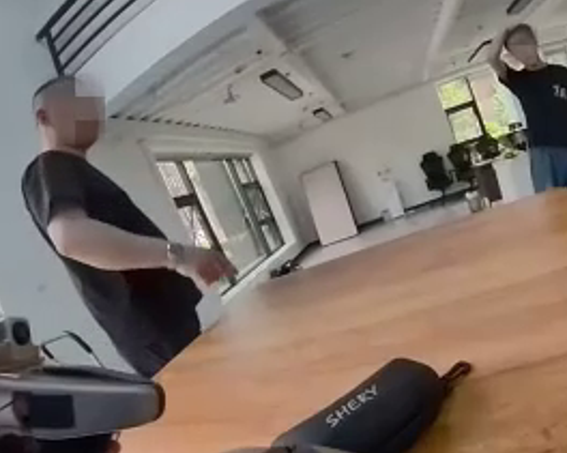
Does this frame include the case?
yes

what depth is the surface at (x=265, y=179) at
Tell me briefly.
Close to 18.9 ft.

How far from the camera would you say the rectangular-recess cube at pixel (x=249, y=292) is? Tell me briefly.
I'd need a view that shows the rectangular-recess cube, and this one doesn't.

